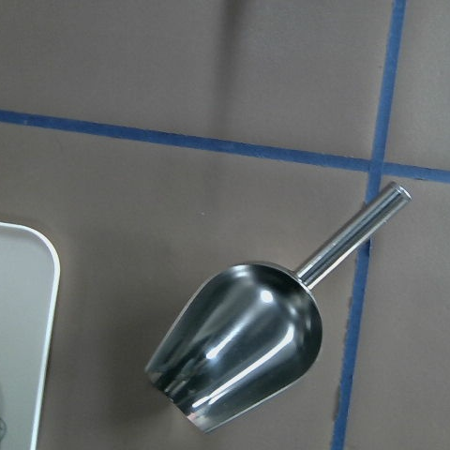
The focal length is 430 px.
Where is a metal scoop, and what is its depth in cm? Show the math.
Location: (245, 337)
Edges: (177, 405), (397, 185)
Size in pixels = √((397 − 177)² + (405 − 185)²) = 311 px
Real size ≈ 23.4 cm
Depth = focal length × real size / size in pixels = 430 × 23.4 / 311 = 32.4 cm
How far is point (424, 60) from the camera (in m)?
0.350
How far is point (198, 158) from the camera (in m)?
0.355
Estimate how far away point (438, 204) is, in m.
0.349
